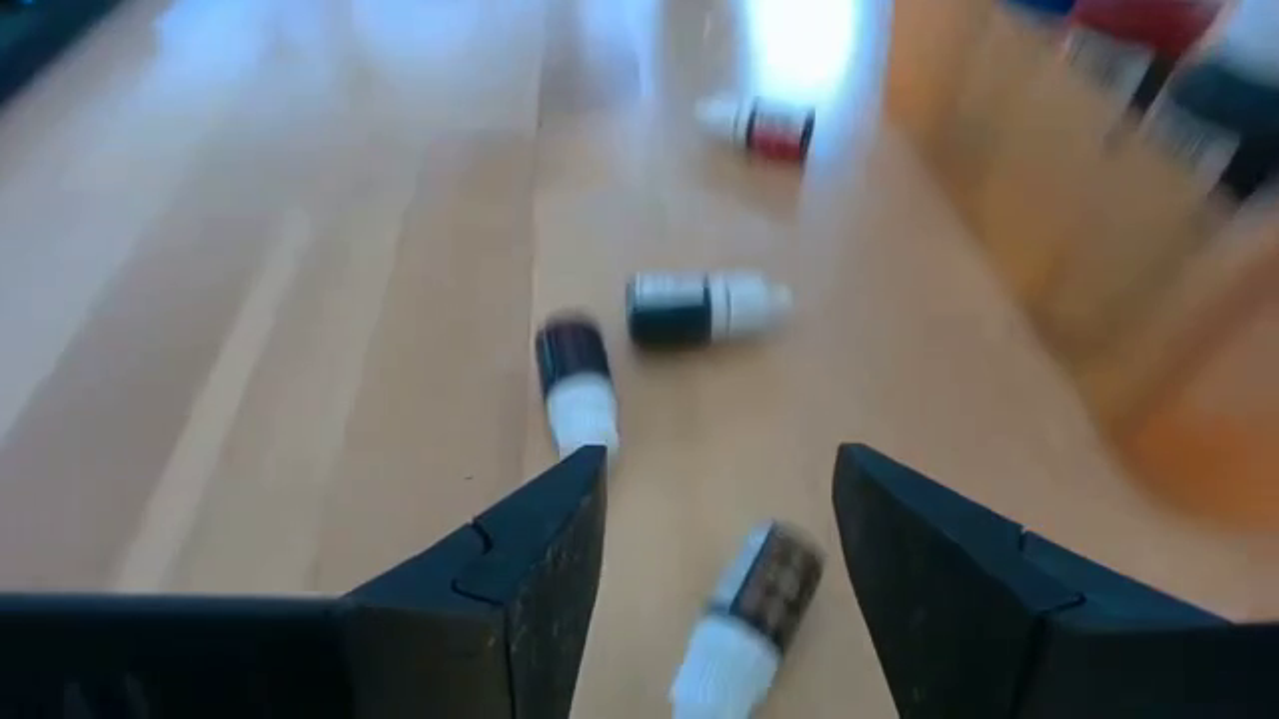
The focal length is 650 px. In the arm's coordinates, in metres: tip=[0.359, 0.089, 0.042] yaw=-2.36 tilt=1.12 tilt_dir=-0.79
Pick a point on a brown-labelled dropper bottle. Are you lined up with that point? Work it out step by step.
Brown-labelled dropper bottle: at (574, 372)
Spot straight below the gripper: (692, 600)
Error right in the picture ≈ -0.029 m
Error up in the picture ≈ 0.052 m
Picture right, in the arm's axes = (cos(yaw), sin(yaw)) = (cos(-2.36), sin(-2.36)) = (-0.710, -0.704)
Picture up, in the arm's axes = (-sin(yaw), cos(yaw)) = (0.704, -0.710)
Move = error right · picture right + error up · picture up = -0.029 · (-0.710, -0.704) + 0.052 · (0.704, -0.710) = (0.057, -0.017) m
Target = tip + move = (0.359, 0.089) + (0.057, -0.017) = (0.416, 0.072) m
Distance to move = √(0.057² + (-0.017)²) = 0.059 m
Lined up (within 0.02 m)? 0.059 ≥ 0.02, so no
